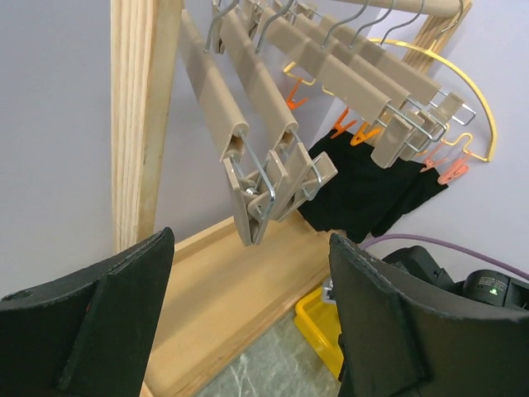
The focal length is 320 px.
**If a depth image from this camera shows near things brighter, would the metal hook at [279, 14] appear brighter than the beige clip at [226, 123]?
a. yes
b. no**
b

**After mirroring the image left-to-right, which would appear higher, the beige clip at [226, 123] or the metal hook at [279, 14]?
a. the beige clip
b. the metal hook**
b

